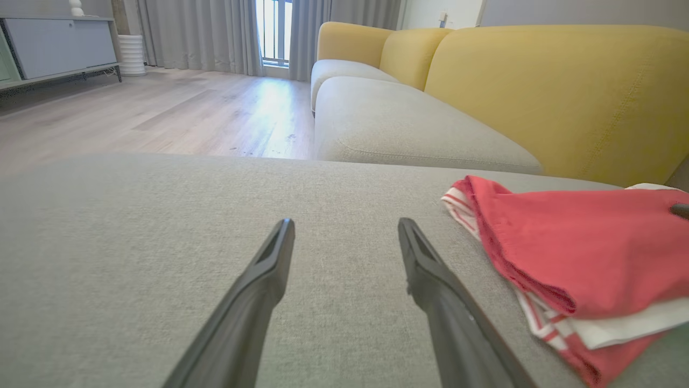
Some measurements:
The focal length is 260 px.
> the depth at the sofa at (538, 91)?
Approx. 0.73 metres
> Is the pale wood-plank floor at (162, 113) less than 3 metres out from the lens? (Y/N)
Y
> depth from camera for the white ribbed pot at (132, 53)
Approx. 2.40 metres
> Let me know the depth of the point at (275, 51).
Approx. 3.34 metres
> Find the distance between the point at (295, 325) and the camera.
Approx. 0.16 metres
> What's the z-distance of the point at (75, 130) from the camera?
Approx. 1.28 metres
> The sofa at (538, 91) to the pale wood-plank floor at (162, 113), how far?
Approx. 1.96 metres
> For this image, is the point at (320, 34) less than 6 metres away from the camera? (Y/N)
Y
